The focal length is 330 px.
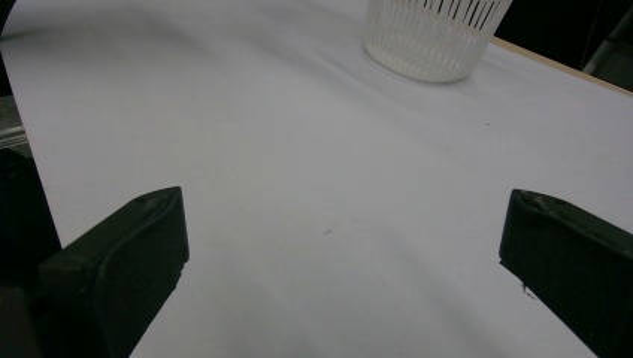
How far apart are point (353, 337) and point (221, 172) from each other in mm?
127

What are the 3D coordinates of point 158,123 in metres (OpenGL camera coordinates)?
(-0.116, 0.042, -0.240)

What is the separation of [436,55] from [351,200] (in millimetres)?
195

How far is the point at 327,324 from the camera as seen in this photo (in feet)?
0.489

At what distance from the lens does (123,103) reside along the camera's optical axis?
25.3cm

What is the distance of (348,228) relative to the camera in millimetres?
189

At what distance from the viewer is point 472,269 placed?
0.178 meters

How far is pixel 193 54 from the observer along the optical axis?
321 millimetres

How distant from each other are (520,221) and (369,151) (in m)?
0.164

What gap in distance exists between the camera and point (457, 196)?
0.713ft

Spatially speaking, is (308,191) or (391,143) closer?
(308,191)

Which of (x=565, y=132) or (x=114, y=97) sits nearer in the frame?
(x=114, y=97)

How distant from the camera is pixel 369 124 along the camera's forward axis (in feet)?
0.874

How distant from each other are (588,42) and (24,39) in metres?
1.894

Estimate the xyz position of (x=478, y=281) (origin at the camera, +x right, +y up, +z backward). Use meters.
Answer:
(0.088, -0.054, -0.173)

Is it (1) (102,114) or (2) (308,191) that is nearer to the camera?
(2) (308,191)

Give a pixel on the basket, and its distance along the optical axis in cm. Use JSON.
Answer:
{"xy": [433, 35], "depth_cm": 30.0}

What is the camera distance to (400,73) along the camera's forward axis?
33.1cm
